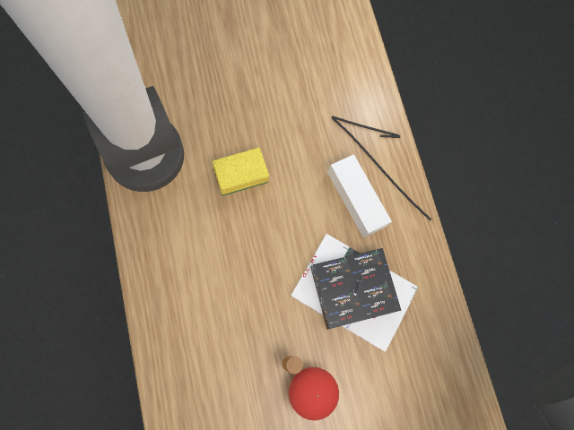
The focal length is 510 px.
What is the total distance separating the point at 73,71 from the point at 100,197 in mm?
1294

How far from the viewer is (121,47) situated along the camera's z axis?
468 millimetres

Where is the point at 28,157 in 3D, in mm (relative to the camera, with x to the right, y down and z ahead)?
(-852, -190, 1693)

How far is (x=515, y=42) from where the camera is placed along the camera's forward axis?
196.3 centimetres

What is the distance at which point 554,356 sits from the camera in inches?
65.53

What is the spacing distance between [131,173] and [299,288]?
34.7 cm

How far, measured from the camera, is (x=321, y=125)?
3.172ft

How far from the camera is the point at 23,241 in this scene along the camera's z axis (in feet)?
5.320

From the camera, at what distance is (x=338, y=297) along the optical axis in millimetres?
851

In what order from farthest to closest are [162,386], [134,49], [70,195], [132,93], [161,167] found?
[70,195]
[134,49]
[161,167]
[162,386]
[132,93]

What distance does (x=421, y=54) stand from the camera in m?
1.916

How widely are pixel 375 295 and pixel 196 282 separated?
0.301 metres

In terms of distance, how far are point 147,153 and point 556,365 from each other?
150.2cm

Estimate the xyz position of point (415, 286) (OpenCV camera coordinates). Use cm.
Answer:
(22.3, 12.4, 89.2)

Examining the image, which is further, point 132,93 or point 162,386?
point 162,386

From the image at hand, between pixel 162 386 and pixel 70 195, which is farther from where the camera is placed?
pixel 70 195

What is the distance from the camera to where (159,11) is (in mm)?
1002

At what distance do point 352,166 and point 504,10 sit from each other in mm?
1490

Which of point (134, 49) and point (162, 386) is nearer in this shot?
point (162, 386)

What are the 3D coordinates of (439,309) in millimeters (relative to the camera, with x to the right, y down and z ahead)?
(265, 165, 895)

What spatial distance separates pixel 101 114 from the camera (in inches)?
23.16

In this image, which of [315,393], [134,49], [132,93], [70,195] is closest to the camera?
[132,93]

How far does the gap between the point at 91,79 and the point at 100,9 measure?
10.4cm
